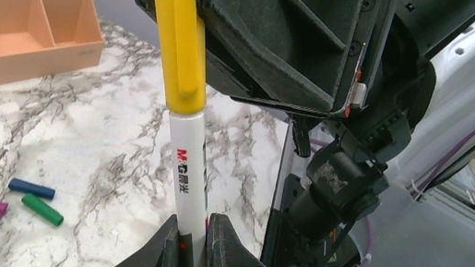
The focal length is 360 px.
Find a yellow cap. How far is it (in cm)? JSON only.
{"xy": [181, 30], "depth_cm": 8.2}
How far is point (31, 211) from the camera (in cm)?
34.7
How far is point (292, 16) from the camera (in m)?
0.118
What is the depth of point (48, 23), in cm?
46.1
